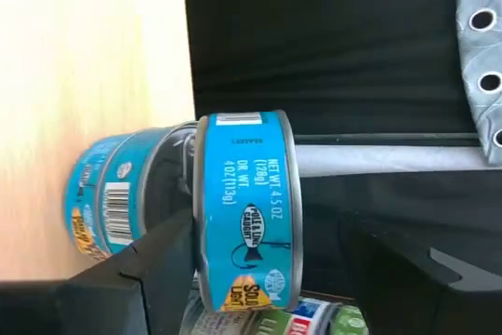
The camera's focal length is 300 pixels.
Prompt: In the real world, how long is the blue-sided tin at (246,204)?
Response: 68 mm.

